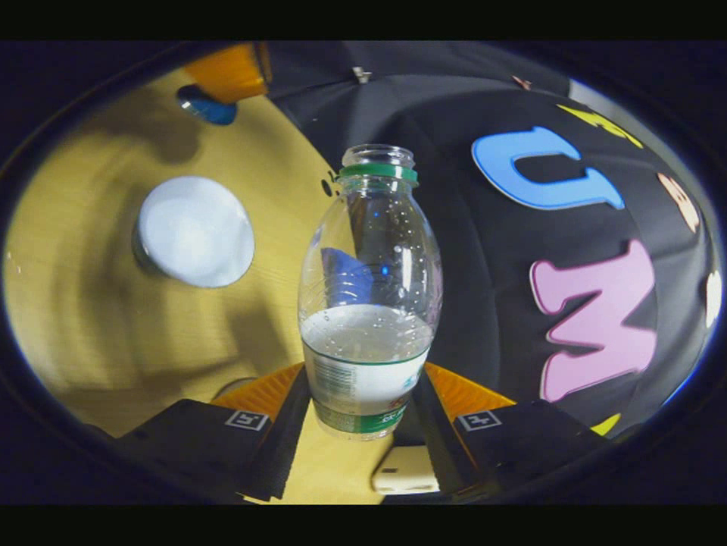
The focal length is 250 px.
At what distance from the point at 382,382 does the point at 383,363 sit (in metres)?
0.013

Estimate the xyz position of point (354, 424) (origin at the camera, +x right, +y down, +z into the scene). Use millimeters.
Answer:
(-5, 94, 108)

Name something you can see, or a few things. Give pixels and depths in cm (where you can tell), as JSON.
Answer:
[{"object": "bottle", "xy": [369, 304], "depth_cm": 9.2}, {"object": "teacup", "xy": [194, 230]}, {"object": "lid", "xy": [206, 107]}]

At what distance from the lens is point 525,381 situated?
0.355 m

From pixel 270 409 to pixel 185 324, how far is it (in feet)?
0.345

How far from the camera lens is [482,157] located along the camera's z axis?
0.444 m

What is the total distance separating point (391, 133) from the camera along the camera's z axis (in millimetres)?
486

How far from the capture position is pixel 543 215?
1.290ft

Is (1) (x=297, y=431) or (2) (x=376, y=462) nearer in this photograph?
(1) (x=297, y=431)

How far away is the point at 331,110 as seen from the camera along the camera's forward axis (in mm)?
489

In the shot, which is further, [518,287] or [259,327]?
[518,287]

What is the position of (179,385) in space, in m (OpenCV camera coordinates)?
(-0.126, 0.086, 0.111)

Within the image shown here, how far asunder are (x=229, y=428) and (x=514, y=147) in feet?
2.168

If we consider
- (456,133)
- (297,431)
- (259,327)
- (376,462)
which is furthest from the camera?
(456,133)

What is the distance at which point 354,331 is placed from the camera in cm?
9.4

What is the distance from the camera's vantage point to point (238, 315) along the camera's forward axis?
0.183m

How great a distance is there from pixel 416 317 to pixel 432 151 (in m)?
0.534

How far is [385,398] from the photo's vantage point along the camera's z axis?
0.104 metres
